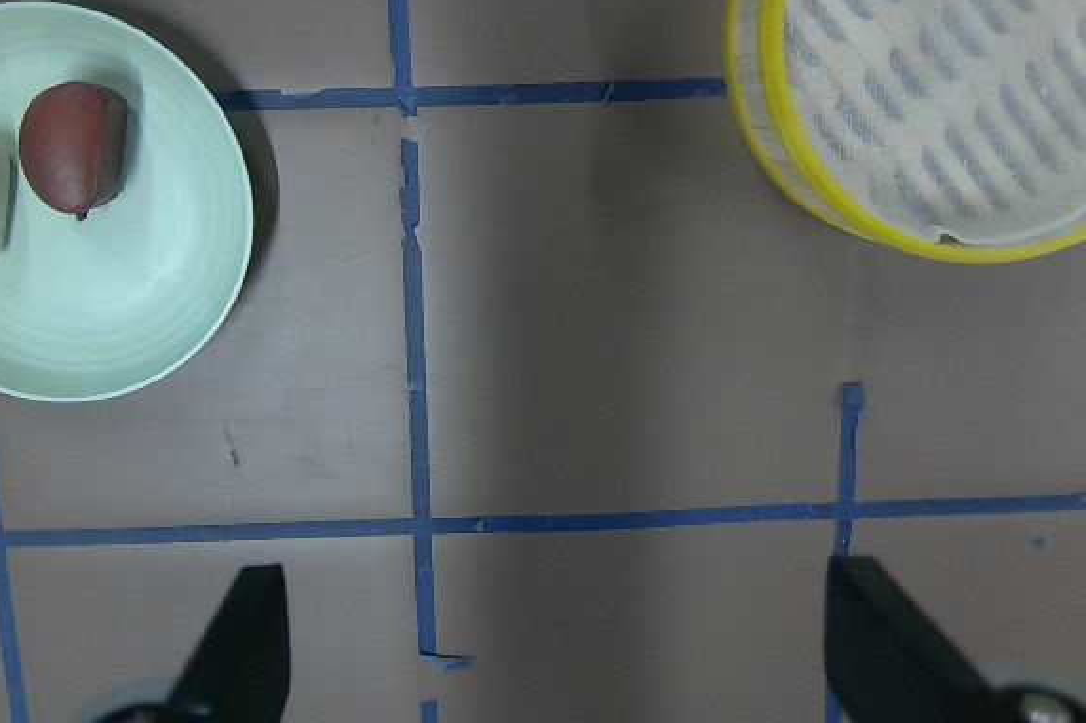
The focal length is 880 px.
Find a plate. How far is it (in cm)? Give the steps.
Location: (94, 305)
Edges: (60, 4), (60, 400)
Span in the image = 400 − 4 = 396 px
Physical span ≈ 20.0 cm
Depth = focal length × physical span ÷ span in the image = 880 × 20.0 ÷ 396 = 44.4 cm
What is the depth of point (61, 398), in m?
0.458
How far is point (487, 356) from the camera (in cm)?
48.5
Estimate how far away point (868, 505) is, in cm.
50.6
